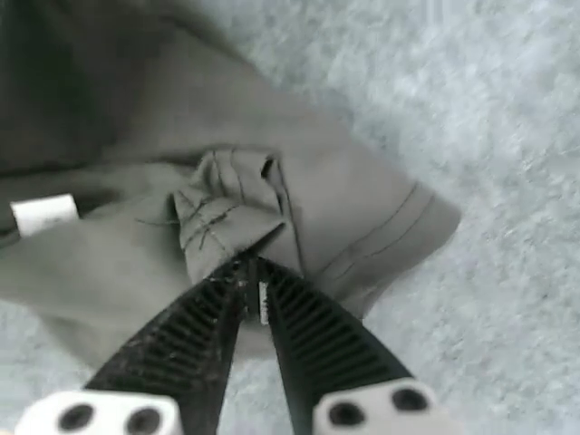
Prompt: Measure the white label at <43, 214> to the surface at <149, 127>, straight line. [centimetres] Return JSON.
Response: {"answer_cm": 4.9}

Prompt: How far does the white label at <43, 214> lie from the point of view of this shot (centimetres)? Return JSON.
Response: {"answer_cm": 14.7}

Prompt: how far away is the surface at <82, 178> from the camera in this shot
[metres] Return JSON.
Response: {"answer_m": 0.151}

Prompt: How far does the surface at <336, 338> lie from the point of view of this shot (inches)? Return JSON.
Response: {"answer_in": 3.9}

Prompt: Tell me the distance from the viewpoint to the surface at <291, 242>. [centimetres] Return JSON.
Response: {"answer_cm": 15.3}

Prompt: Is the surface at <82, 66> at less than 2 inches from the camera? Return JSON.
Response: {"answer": false}

